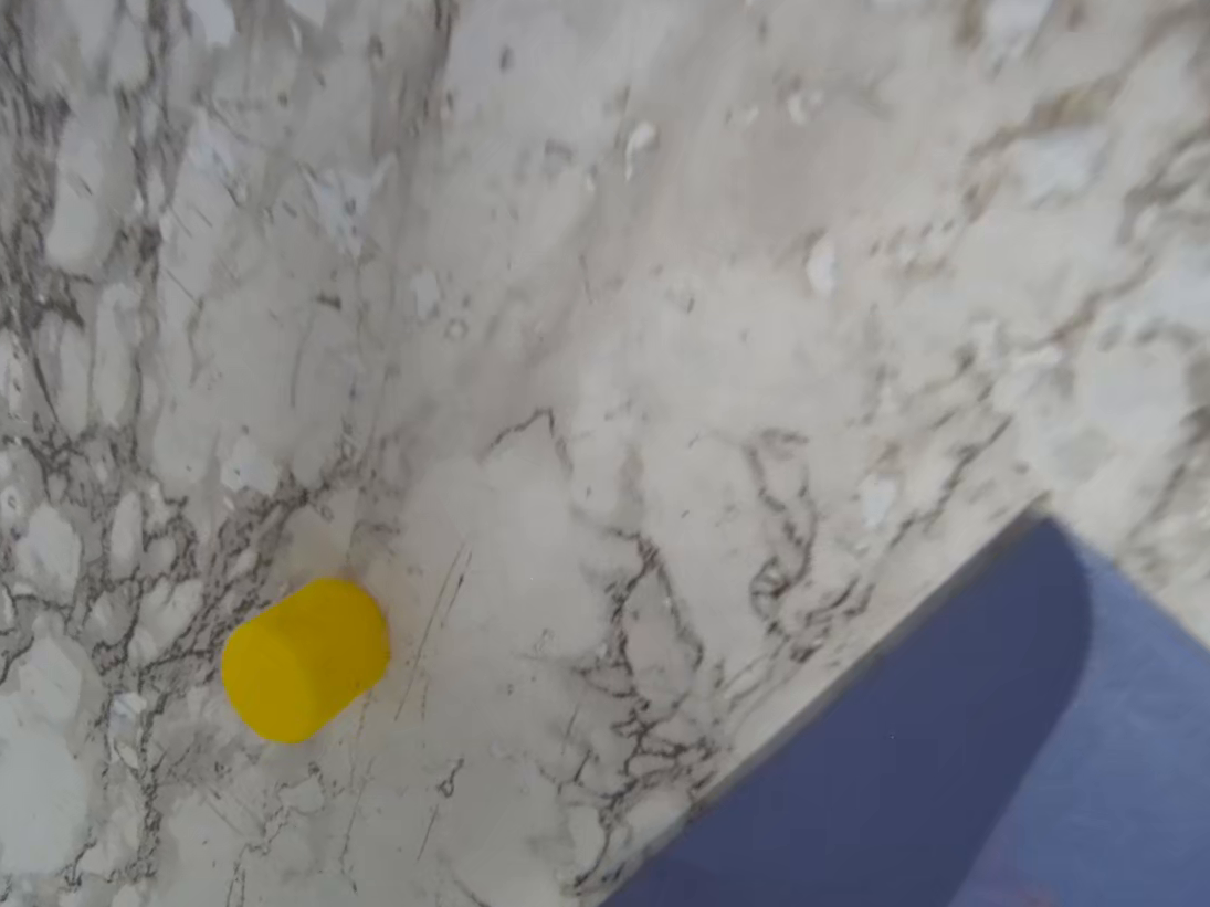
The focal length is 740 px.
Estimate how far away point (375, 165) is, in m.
0.135
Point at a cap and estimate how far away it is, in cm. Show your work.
Position in the image: (303, 657)
Edge pixels: (267, 608), (346, 708)
Size in the image = √((346 - 267)² + (708 - 608)²) = 127 px
Physical size ≈ 2.5 cm
Depth = focal length · physical size / size in the image = 740 · 2.5 / 127 = 14.6 cm
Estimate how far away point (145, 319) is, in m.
0.170
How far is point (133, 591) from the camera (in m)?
0.199
